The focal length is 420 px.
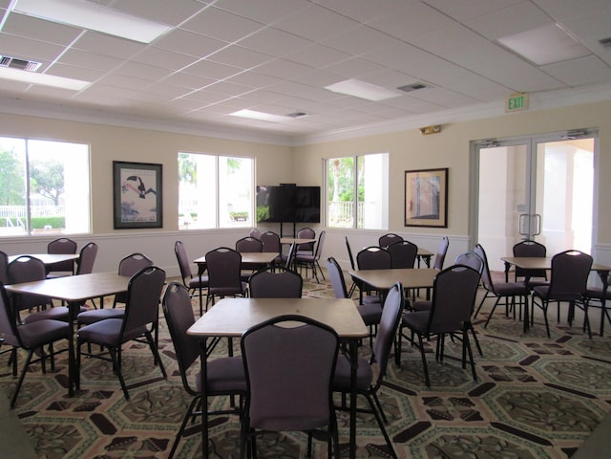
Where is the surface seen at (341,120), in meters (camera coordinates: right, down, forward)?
(0.71, -2.16, 8.25)

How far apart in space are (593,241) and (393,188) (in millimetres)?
3513

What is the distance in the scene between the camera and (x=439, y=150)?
7.70 metres

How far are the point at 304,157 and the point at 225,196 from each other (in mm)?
2204

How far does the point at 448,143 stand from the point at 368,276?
4.42 metres

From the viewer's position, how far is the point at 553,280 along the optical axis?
4625 mm

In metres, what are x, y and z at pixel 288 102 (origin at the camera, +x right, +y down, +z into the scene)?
(-0.28, -2.09, 6.90)

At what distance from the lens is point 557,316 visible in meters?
5.58

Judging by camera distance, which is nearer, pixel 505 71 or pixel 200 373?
pixel 200 373

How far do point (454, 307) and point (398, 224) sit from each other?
198 inches

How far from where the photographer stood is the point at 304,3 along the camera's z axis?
11.5ft

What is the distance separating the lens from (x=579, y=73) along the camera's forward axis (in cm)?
533

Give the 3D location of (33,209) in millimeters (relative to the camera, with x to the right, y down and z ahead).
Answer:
(-4647, -335, 7156)

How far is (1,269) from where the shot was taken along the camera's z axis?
4582 mm

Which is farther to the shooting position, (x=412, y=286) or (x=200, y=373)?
(x=412, y=286)

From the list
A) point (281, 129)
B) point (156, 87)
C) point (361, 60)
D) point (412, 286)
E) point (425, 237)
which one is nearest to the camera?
point (412, 286)

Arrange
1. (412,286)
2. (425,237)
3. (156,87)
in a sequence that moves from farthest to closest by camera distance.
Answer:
(425,237) > (156,87) > (412,286)

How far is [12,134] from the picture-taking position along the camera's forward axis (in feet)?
22.2

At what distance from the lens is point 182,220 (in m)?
8.95

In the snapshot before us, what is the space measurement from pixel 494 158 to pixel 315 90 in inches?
133

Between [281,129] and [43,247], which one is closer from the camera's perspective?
[43,247]

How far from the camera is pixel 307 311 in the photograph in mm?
2852

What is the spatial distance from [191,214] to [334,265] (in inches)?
240
